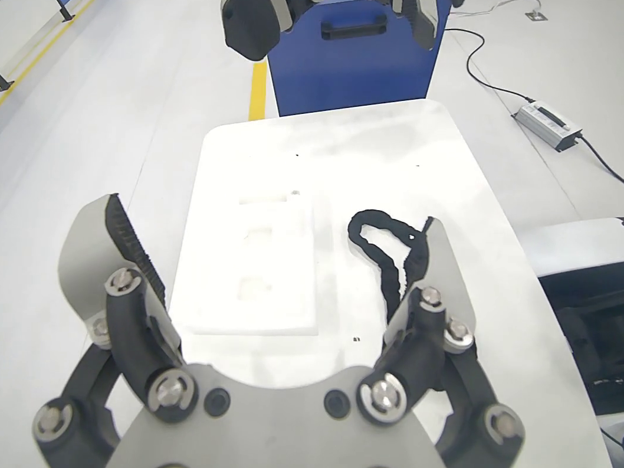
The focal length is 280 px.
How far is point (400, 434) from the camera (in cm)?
5.2
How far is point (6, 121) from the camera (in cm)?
221.7
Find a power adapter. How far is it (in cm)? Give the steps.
Pixel: (538, 115)
Edge pixels: (524, 105), (575, 143)
Apparent span = √((575 - 524)² + (143 - 105)²) = 64 px
Actual span ≈ 28.5 cm
Distance = focal length × actual span / apparent span = 280 × 28.5 / 64 = 124.7 cm
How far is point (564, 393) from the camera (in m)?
0.329
